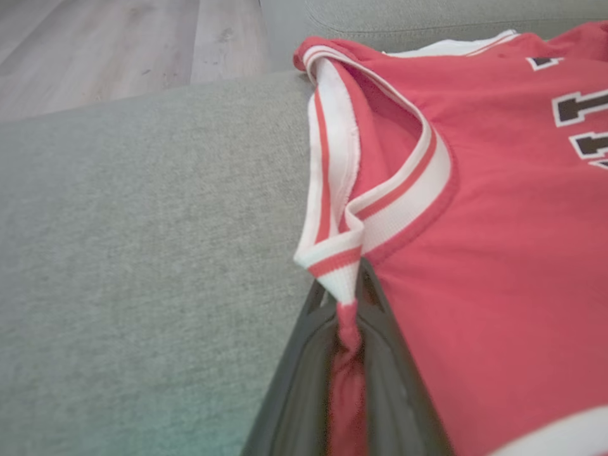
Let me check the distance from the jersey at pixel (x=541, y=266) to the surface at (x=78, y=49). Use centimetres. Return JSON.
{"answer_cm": 161.0}

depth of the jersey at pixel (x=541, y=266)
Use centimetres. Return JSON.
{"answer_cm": 10.0}

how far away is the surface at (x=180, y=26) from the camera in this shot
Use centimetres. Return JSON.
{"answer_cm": 130.9}

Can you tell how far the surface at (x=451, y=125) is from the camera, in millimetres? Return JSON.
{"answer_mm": 150}

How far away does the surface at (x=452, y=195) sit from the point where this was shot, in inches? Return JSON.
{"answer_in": 4.9}

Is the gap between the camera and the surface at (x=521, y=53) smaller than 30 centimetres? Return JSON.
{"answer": true}

